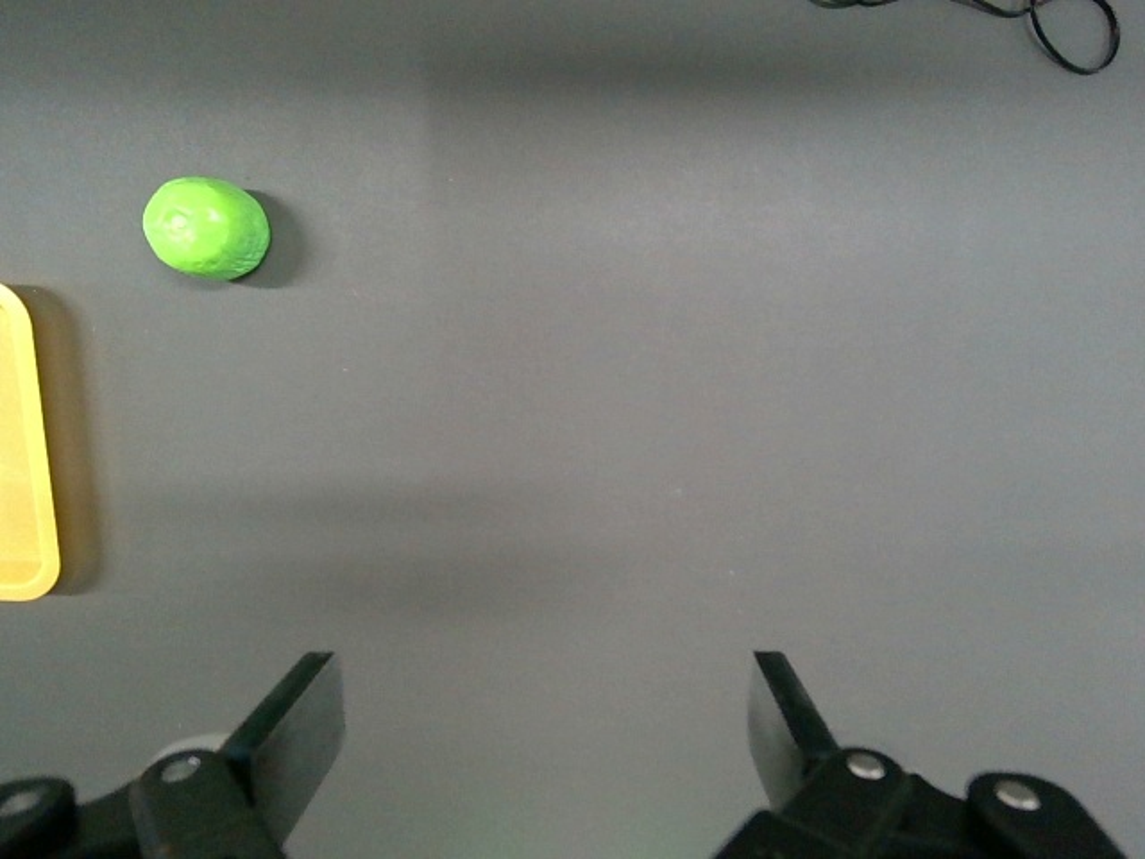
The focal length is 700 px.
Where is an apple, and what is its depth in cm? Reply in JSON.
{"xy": [206, 228], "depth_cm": 47.9}
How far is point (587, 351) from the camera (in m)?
0.557
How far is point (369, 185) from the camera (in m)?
0.532
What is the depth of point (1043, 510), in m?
0.583
